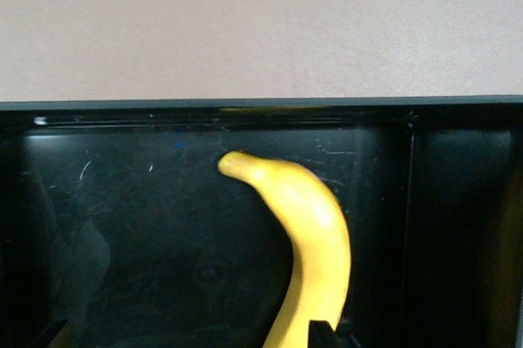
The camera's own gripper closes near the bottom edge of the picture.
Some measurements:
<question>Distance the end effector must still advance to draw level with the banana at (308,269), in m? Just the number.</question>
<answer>0.093</answer>
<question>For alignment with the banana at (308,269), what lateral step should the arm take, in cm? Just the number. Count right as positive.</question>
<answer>7.1</answer>
